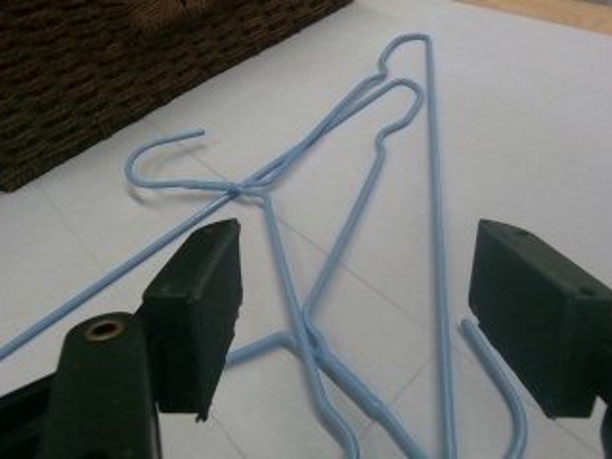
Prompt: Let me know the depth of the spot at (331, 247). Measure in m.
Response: 0.225

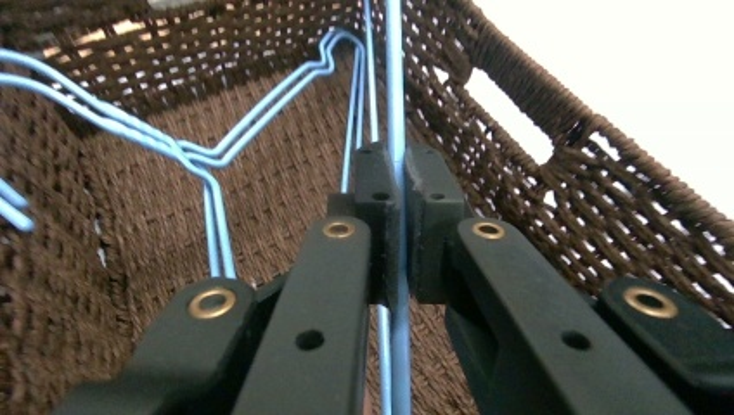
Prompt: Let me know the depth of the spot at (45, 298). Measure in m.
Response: 0.147

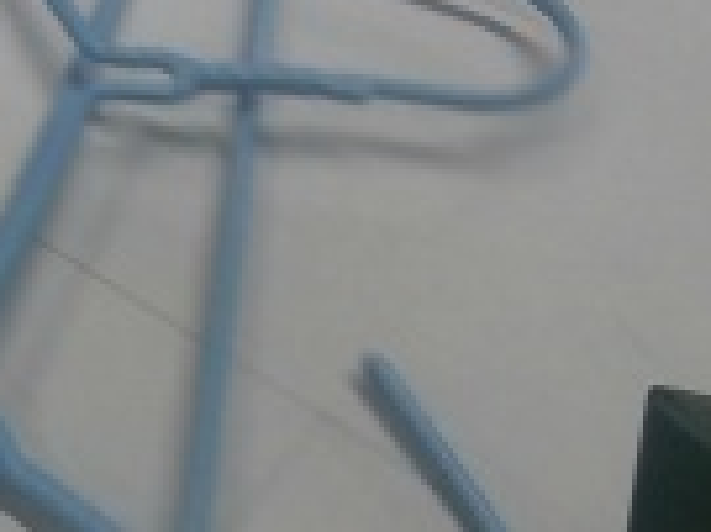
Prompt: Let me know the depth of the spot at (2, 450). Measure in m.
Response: 0.177

